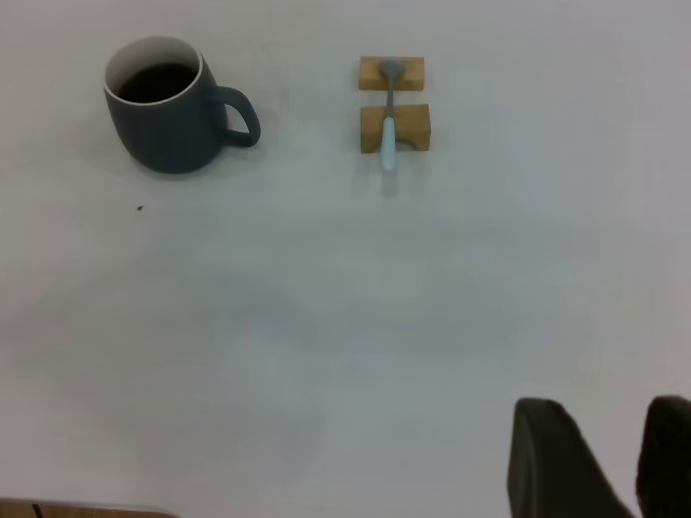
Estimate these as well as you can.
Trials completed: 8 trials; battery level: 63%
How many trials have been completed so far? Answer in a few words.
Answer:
8 trials
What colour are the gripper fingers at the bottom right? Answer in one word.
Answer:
Black
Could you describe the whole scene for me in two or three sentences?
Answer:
A dark mug with a pale interior stands on a pale, slightly reflective tabletop, near a small utensil resting across two wooden blocks. Two dark gripper fingers reach in from the bottom right corner, and most of the table is empty.
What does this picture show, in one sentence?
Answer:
It shows a pale tabletop with a dark mug and a small spoon-like utensil lying across two wooden blocks, with dark gripper fingers at the corner.
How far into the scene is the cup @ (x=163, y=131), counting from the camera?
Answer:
Roughly 53.2 centimetres.
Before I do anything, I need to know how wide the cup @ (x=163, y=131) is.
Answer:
9.0 centimetres or so.
